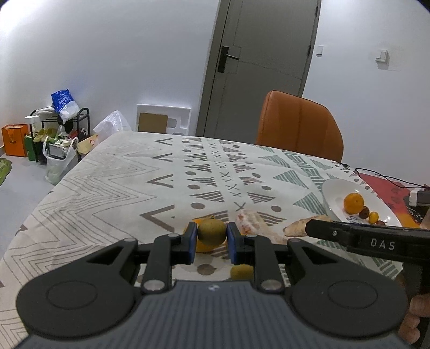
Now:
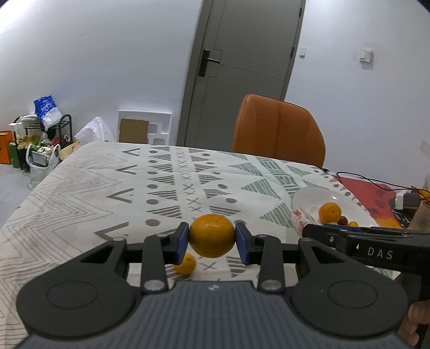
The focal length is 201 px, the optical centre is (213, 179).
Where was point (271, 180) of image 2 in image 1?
[298, 172]
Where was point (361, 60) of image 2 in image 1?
[377, 60]
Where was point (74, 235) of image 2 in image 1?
[117, 217]
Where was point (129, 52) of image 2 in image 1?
[148, 47]
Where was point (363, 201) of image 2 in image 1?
[381, 196]
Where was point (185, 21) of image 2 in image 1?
[203, 18]
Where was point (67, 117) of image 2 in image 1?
[85, 110]
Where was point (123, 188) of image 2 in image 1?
[162, 174]
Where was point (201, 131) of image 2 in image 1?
[219, 127]
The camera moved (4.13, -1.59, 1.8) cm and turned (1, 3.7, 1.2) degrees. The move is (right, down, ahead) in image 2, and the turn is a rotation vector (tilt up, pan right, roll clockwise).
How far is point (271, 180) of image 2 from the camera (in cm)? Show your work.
Same point in image 1: (298, 172)
Lens distortion: too large to triangulate
Estimated depth ≈ 43.0 cm
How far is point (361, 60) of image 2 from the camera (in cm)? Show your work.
Same point in image 1: (377, 60)
Lens distortion: too large to triangulate
Estimated depth ≈ 78.0 cm
